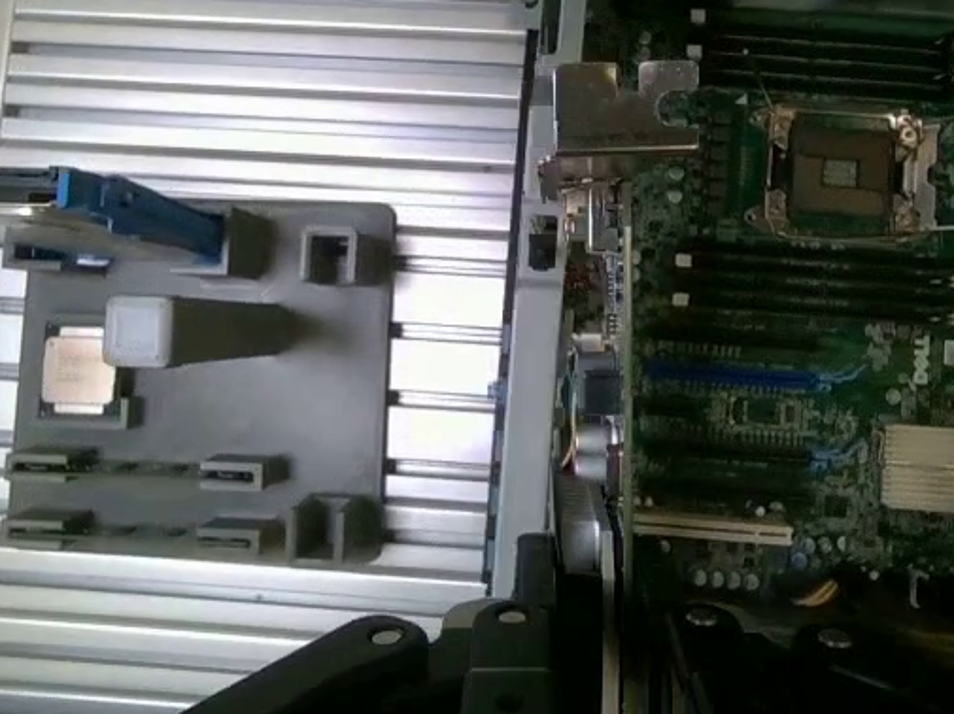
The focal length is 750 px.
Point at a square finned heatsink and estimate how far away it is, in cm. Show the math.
Location: (924, 461)
Edges: (924, 425), (924, 510)
Apparent span = 510 - 425 = 85 px
Actual span: about 4.5 cm
Distance from the camera = focal length * actual span / apparent span = 750 * 4.5 / 85 = 39.7 cm
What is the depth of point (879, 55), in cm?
41.8
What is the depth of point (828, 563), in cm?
39.6
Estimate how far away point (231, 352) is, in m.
0.360
